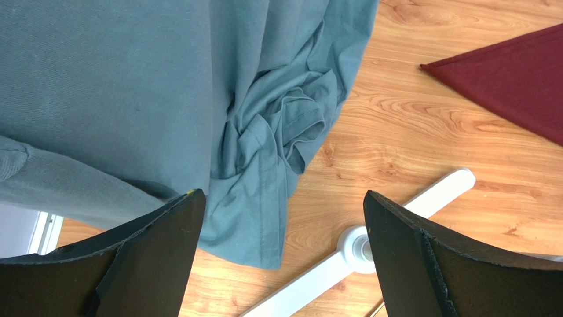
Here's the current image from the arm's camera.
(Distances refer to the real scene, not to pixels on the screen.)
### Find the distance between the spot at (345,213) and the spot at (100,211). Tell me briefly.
That's roughly 0.287 meters.

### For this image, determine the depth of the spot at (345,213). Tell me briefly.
Close to 0.384 meters.

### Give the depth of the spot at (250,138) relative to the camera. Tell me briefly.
Estimated at 0.354 meters.

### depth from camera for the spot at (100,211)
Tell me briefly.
About 0.179 meters.

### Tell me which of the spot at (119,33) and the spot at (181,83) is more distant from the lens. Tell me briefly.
Probably the spot at (181,83).

